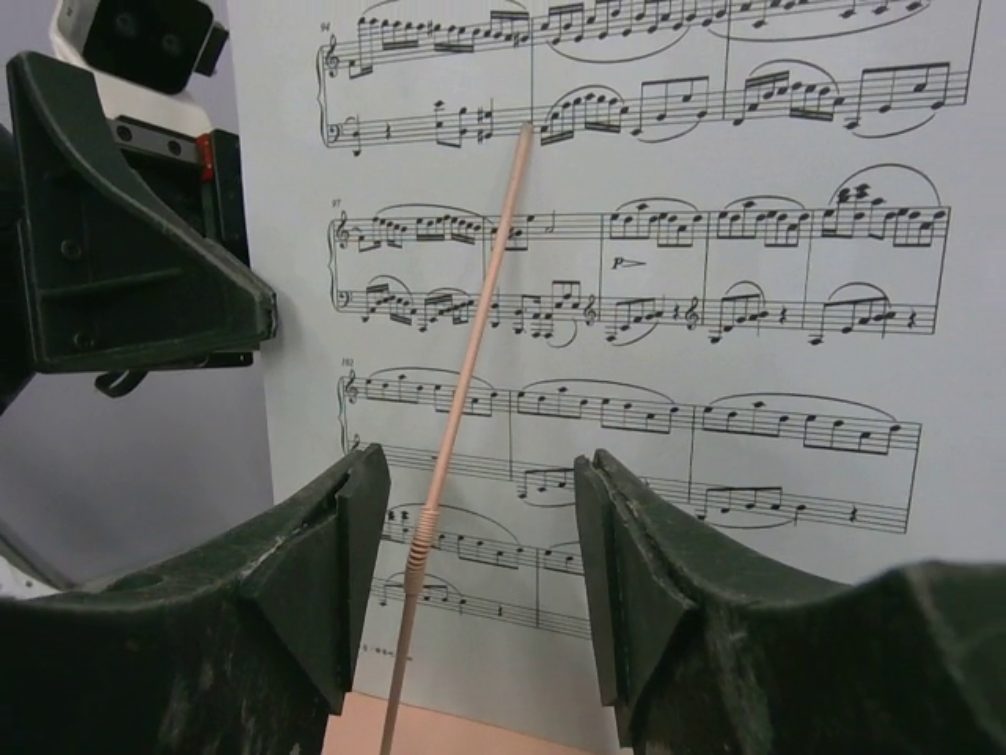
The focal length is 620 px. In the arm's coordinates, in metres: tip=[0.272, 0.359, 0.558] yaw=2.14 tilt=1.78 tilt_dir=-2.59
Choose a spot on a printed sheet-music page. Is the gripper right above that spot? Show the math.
Printed sheet-music page: at (748, 298)
Going straight down, the gripper lands at: (505, 582)
Gap right in the picture ≈ 0.065 m
Gap up in the picture ≈ 0.020 m
Picture right, in the arm's axes = (cos(yaw), sin(yaw)) = (cos(2.14), sin(2.14)) = (-0.539, 0.842)
Picture up, in the arm's axes = (-sin(yaw), cos(yaw)) = (-0.842, -0.539)
Move = gap right * picture right + gap up * picture up = 0.065 * (-0.539, 0.842) + 0.020 * (-0.842, -0.539) = (-0.052, 0.044) m
Target = tip + move = (0.272, 0.359) + (-0.052, 0.044) = (0.220, 0.403) m
Distance to move = sqrt((-0.052)^2 + 0.044^2) = 0.068 m
Lined up (within 0.02 m)? 0.068 >= 0.02, so no
